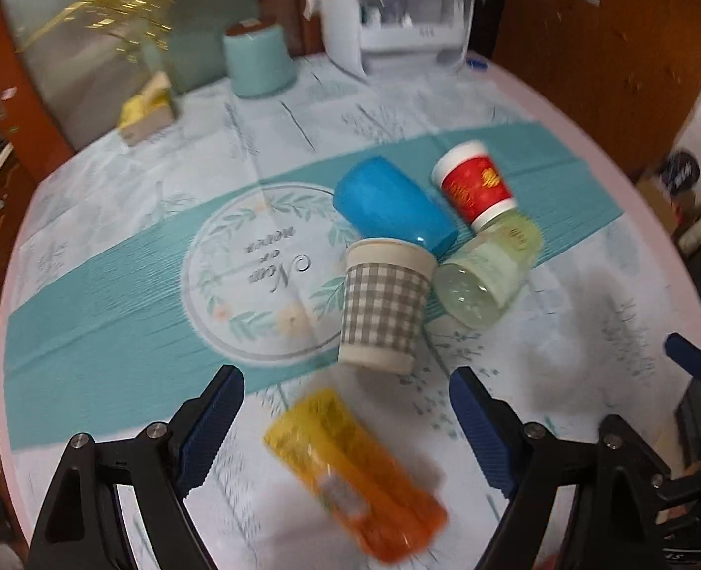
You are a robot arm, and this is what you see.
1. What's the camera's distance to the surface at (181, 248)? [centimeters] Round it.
~31 centimeters.
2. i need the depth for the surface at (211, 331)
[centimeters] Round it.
~26 centimeters.
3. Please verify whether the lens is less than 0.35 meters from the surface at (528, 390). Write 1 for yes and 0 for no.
1
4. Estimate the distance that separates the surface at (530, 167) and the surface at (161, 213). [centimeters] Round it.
~52 centimeters.
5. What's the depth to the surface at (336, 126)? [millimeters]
~401 millimeters.
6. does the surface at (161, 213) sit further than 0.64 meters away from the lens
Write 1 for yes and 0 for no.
0
